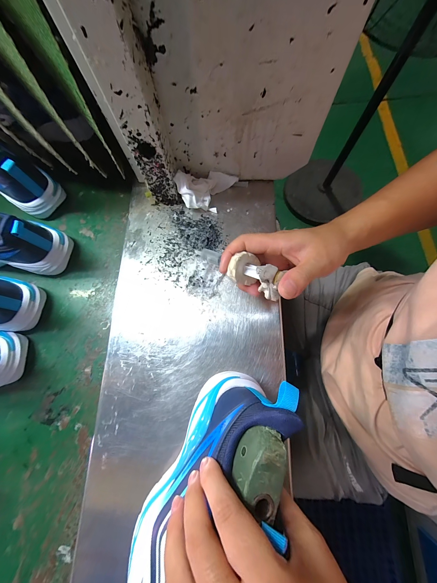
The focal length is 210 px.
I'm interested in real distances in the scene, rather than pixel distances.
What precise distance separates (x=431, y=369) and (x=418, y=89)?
165.4 centimetres

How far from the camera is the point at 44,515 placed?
26.0 centimetres

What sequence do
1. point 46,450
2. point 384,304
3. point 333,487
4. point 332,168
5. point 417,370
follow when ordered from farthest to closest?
point 332,168, point 333,487, point 384,304, point 46,450, point 417,370

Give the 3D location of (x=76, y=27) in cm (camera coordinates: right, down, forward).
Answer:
(-10.5, -19.5, 15.7)

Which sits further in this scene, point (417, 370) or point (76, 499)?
point (76, 499)

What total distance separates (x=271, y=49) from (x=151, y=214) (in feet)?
0.766

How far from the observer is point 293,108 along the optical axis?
245 mm

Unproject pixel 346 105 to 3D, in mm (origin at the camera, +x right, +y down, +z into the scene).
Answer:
(760, -1101, 1258)

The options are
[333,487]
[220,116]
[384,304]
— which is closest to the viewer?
[220,116]

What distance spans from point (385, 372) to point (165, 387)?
0.279 m

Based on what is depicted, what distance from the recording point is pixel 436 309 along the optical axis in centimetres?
21.5

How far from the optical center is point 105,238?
36.0cm

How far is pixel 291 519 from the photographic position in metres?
0.158

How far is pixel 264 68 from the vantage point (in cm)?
20.9

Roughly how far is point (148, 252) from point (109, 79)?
0.186 meters

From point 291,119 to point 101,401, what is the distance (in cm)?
41.7

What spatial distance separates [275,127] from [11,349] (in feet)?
1.483

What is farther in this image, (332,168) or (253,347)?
(332,168)

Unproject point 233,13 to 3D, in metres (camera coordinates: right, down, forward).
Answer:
(0.012, -0.231, 0.177)

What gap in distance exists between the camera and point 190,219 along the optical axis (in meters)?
0.335

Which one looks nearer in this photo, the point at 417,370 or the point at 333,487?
the point at 417,370

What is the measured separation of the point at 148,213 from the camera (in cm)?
33.8

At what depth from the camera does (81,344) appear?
31.7 cm
